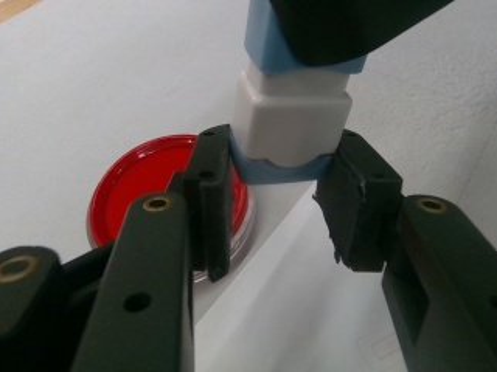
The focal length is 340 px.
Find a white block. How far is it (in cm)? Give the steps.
Pixel: (292, 104)
Edge pixels: (235, 113), (345, 121)
Size in the image = √((345 − 235)² + (121 − 113)²) = 110 px
Physical size ≈ 3.0 cm
Distance = focal length × physical size / size in the image = 340 × 3.0 / 110 = 9.3 cm
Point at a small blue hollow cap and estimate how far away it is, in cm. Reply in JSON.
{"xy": [266, 44], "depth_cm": 7.6}
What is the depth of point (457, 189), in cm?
16.2
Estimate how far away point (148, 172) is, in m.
0.170
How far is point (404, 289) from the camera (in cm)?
7.7
